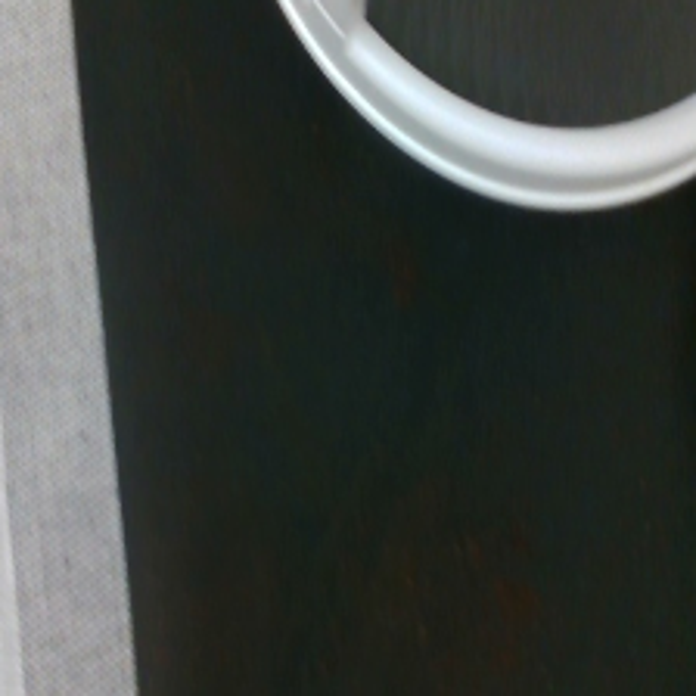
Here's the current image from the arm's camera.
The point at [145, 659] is 0.0 cm above the work surface.
